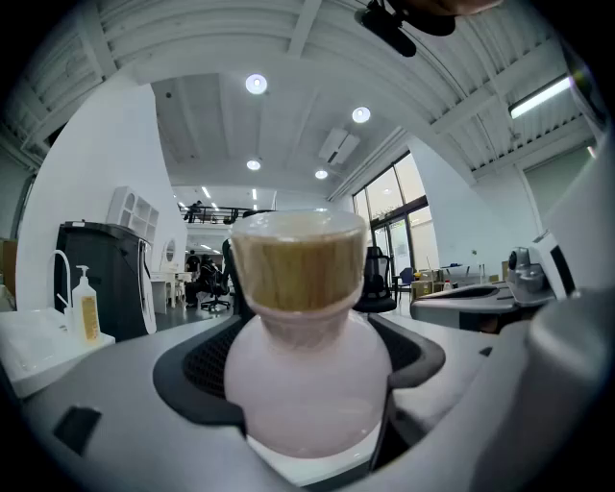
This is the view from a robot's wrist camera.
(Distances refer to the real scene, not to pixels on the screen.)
Input: Judging from the image, how far is the point at [243, 198] from the point at [321, 180]?
Output: Around 3.59 m.
Input: Say the depth of the point at [220, 308].
Output: Around 2.80 m.
Input: How far back from the point at [305, 344] is the point at [243, 198] along the optical axis?
Output: Around 5.95 m.
Input: Taking depth into account, what's the distance between the point at [220, 308] and the point at [370, 254]?
Output: Around 3.19 m.
